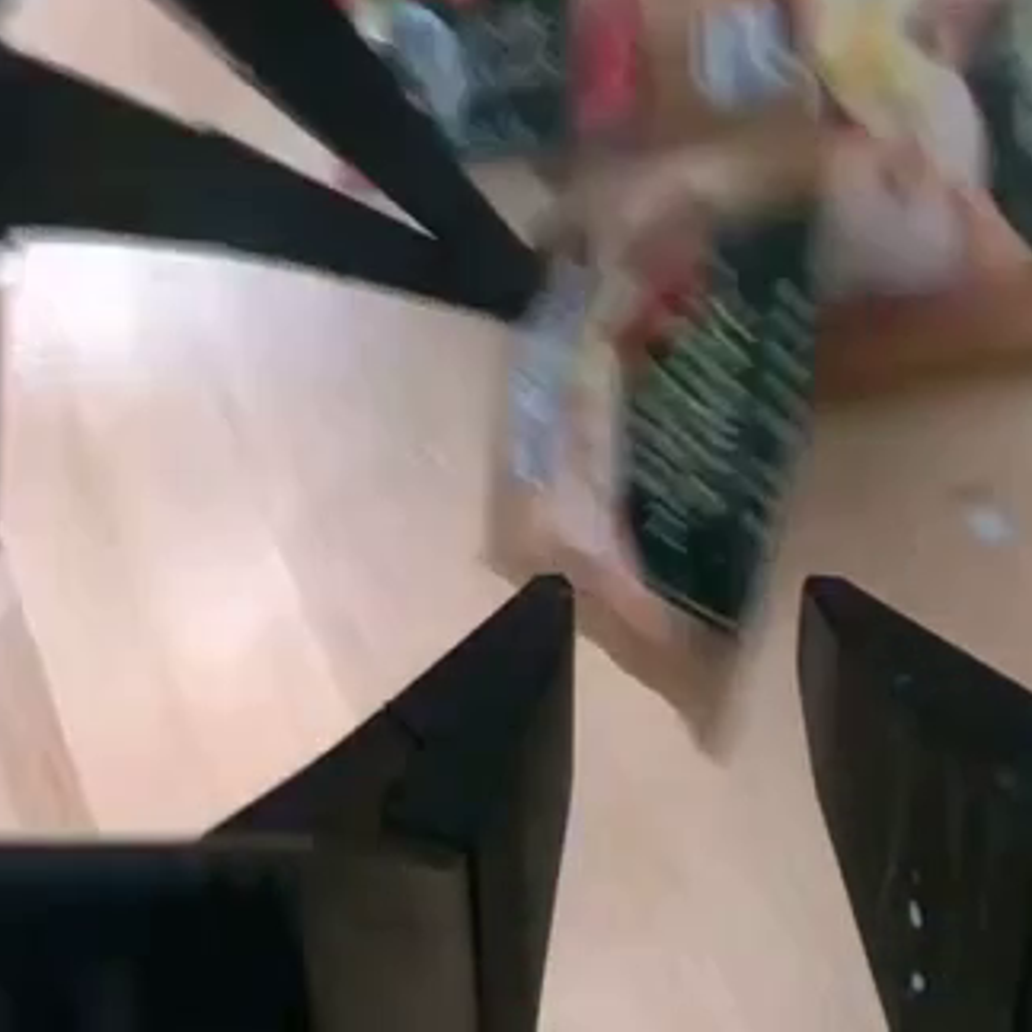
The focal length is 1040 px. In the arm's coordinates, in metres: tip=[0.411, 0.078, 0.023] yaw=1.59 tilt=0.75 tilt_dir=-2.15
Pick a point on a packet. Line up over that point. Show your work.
Packet: pixel (675, 458)
Going straight down, the gripper lands at: (744, 626)
Gap right in the picture: about -0.009 m
Gap up in the picture: about 0.019 m
Picture right, in the arm's axes = (cos(yaw), sin(yaw)) = (cos(1.59), sin(1.59)) = (-0.019, 1.000)
Picture up, in the arm's axes = (-sin(yaw), cos(yaw)) = (-1.000, -0.019)
Move = gap right * picture right + gap up * picture up = -0.009 * (-0.019, 1.000) + 0.019 * (-1.000, -0.019) = (-0.019, -0.009) m
Target = tip + move = (0.411, 0.078) + (-0.019, -0.009) = (0.392, 0.069) m
Length of the move = sqrt((-0.019)^2 + (-0.009)^2) = 0.021 m
Lined up before the move (within 0.02 m)? 0.021 >= 0.02, so no
